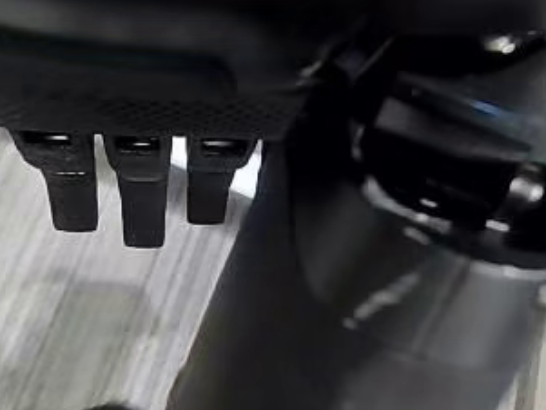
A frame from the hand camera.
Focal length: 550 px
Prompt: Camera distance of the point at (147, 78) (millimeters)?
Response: 59 millimeters.

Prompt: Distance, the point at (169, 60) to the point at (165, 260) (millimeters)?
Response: 590 millimeters.

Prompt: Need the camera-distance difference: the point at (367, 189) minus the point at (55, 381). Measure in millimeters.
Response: -488 millimeters.

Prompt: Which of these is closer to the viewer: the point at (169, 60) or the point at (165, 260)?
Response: The point at (169, 60).

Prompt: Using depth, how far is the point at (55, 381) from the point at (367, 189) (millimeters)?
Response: 573 millimeters.

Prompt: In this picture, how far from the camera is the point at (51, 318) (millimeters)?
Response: 559 millimeters.

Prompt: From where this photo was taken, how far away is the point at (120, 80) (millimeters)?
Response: 60 millimeters.

